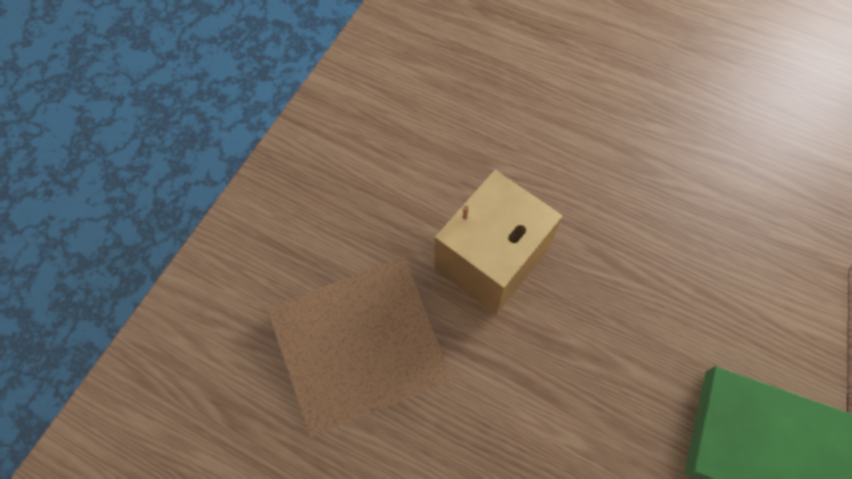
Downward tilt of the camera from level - 66 degrees
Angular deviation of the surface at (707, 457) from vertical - 90 degrees
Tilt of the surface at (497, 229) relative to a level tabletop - 0 degrees
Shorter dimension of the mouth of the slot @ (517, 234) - 0.9 centimeters
